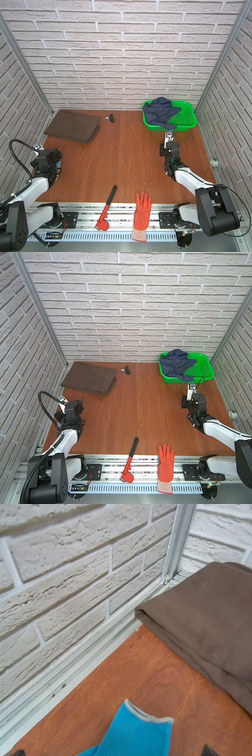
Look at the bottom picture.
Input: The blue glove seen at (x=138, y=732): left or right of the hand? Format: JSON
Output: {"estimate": "right"}
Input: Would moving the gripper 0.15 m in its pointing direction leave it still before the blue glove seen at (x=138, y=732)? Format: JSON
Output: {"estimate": false}
